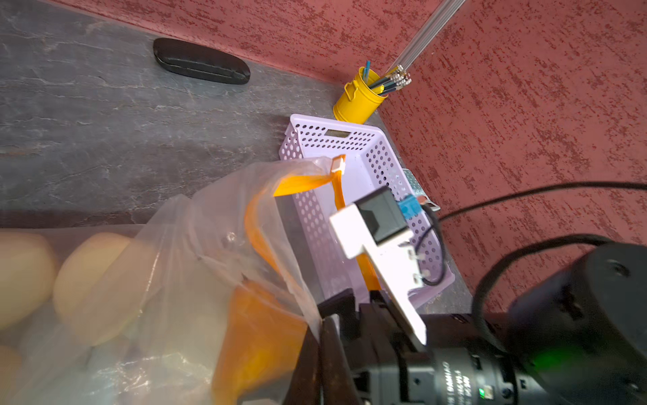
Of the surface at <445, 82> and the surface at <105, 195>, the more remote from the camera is the surface at <445, 82>.
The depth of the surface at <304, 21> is 52.2cm.
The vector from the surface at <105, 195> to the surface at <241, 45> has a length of 41.9cm.
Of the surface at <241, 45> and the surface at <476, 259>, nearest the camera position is the surface at <241, 45>.
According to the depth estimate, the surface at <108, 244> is 22.7cm from the camera.
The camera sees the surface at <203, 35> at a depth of 47.7cm.
